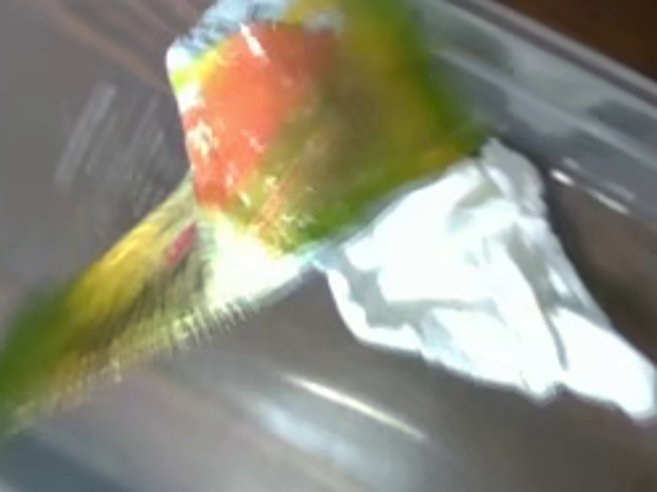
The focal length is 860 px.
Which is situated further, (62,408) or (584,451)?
(62,408)

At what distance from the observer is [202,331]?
27.0cm

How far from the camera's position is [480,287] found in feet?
0.78

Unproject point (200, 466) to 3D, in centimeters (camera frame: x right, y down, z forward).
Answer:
(-4.0, 7.0, 27.1)

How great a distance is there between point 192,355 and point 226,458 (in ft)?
0.11

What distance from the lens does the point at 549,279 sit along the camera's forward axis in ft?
0.78

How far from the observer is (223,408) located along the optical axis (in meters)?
0.27

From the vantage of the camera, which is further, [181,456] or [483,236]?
[181,456]

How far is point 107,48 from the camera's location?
0.28m

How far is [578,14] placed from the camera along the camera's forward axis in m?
0.25

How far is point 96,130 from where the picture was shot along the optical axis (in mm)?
275

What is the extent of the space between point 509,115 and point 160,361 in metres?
0.13

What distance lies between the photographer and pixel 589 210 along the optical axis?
25.2 centimetres

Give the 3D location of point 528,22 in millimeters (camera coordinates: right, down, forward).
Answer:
(59, -66, 256)

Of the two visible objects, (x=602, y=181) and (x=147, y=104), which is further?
(x=147, y=104)

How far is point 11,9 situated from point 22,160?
0.05 m
